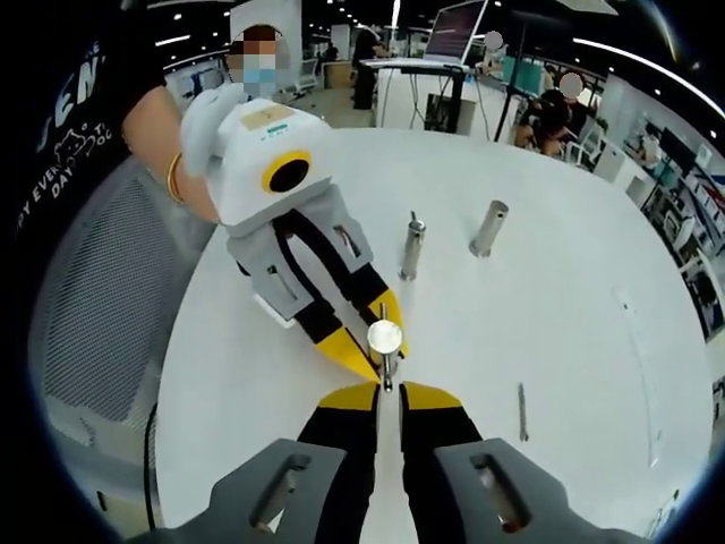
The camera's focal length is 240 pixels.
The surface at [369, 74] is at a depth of 2.53 metres.
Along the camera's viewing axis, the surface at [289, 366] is 0.17 metres out.
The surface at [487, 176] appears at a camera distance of 0.36 metres.
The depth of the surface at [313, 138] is 0.10 metres.
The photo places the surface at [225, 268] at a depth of 0.23 metres.
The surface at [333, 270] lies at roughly 0.16 metres from the camera.
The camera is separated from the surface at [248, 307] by 0.20 metres.
